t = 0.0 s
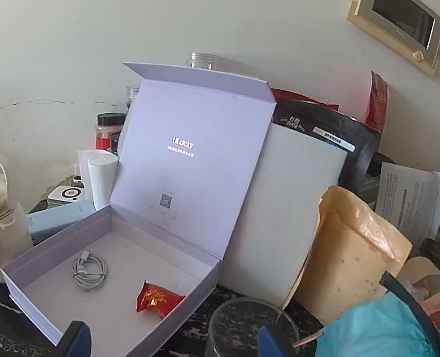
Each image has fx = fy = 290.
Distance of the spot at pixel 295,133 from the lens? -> 36.0 centimetres
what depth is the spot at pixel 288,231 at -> 37.5 centimetres
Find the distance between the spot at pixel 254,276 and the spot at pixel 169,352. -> 16.1 centimetres
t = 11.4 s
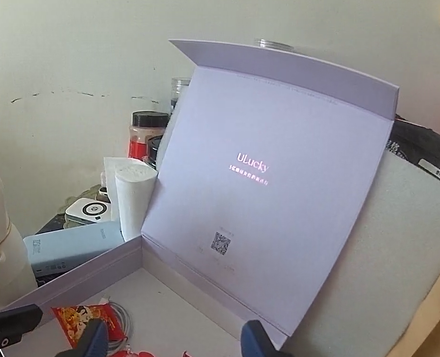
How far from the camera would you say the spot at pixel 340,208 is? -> 23.9 centimetres
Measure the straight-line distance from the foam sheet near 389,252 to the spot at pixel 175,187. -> 23.6 centimetres
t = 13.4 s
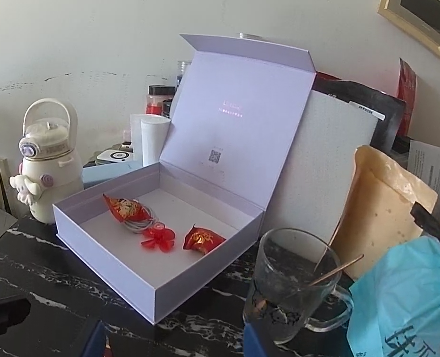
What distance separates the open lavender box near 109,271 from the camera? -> 31.2 centimetres
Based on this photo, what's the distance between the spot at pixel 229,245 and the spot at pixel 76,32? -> 66.1 centimetres
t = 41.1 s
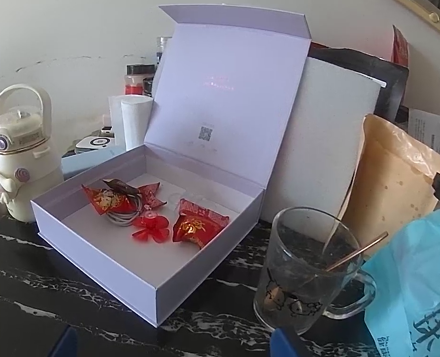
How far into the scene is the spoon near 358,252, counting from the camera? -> 23.2 centimetres
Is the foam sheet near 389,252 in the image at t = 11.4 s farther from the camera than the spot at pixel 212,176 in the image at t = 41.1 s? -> Nope
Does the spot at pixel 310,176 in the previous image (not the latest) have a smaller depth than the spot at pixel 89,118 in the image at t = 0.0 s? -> Yep
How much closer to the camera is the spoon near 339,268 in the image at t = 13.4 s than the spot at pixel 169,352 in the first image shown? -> 4.4 centimetres
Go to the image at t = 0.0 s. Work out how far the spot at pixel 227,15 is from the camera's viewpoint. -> 51.5 centimetres
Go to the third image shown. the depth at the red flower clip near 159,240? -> 40.4 centimetres
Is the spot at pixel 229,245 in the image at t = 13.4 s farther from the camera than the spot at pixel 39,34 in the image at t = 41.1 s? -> Nope
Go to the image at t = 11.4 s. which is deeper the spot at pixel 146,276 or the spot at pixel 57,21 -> The spot at pixel 57,21
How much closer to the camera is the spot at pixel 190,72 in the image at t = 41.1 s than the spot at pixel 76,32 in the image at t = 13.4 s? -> 19.2 centimetres
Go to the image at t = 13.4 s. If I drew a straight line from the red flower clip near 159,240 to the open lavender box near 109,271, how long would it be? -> 10.3 centimetres
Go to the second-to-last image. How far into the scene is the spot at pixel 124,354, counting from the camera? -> 24.4 centimetres
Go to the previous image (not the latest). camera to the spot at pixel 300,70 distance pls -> 40.9 centimetres
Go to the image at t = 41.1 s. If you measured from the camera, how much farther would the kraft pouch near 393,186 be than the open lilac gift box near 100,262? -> 5.8 centimetres
